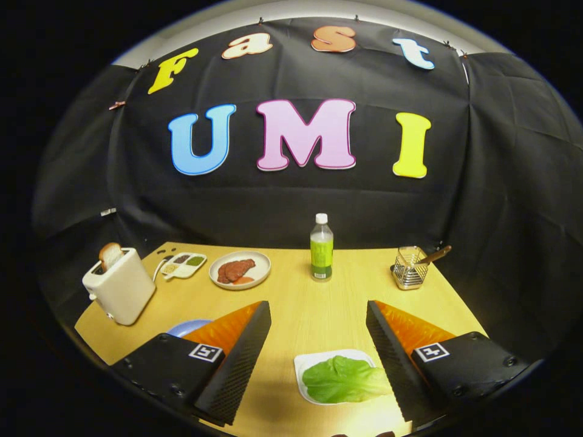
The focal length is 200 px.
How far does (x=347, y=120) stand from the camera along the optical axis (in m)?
0.625

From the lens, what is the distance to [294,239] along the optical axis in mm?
797

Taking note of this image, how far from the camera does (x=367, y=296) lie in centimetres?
45.7

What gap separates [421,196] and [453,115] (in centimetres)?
49.8

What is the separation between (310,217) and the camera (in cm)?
76.1

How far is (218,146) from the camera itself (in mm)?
702

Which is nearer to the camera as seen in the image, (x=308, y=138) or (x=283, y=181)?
(x=308, y=138)

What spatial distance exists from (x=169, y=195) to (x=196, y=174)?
0.640 ft

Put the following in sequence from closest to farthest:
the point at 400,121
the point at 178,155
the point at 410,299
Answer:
the point at 410,299 → the point at 400,121 → the point at 178,155

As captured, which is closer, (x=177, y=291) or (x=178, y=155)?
(x=177, y=291)

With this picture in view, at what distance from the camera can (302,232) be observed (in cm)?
78.5

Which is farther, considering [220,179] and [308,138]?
[220,179]

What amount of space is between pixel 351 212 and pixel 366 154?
261 millimetres

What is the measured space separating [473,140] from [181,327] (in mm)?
1272

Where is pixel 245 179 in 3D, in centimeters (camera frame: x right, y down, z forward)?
(-17.8, -16.8, 73.7)

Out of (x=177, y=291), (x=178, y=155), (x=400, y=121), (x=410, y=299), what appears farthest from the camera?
(x=178, y=155)

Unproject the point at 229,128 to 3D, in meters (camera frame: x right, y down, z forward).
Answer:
(-0.252, -0.395, 0.677)

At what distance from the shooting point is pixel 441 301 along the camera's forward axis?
1.202ft

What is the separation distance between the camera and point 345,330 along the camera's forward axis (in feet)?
1.163

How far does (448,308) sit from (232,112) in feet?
3.342

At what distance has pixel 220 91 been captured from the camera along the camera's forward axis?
24.61 inches

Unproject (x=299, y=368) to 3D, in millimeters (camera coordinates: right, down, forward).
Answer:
(-2, 307, 260)

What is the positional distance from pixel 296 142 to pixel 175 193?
0.580 metres
